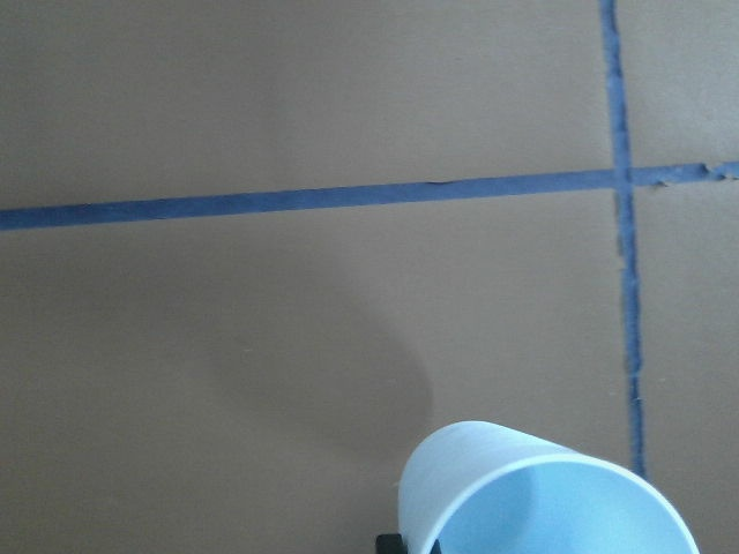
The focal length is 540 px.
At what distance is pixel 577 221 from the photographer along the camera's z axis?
0.278 meters

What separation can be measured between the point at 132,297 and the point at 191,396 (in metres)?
0.055

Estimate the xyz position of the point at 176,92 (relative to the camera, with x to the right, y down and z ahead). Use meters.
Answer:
(-0.093, -0.090, 0.258)

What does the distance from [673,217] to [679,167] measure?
0.027 m

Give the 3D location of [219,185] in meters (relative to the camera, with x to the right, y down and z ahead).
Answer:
(-0.072, -0.046, 0.259)

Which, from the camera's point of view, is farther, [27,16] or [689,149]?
[689,149]

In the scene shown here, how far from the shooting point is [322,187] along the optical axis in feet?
0.868

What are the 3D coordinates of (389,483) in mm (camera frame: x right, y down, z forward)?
(10, 100, 266)

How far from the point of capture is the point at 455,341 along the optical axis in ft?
0.886

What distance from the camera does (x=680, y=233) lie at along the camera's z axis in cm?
28.3

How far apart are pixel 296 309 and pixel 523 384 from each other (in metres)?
0.121

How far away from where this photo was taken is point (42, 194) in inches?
9.87

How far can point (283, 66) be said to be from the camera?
0.264 metres

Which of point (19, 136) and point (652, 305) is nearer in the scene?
point (19, 136)

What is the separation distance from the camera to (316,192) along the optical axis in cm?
26.4

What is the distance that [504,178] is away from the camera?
27.4 centimetres

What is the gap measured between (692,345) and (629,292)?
0.045m

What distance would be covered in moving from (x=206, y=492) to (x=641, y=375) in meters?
0.227

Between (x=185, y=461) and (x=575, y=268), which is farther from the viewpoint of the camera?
(x=575, y=268)

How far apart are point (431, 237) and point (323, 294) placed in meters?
0.061

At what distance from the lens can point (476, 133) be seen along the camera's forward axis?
273 mm
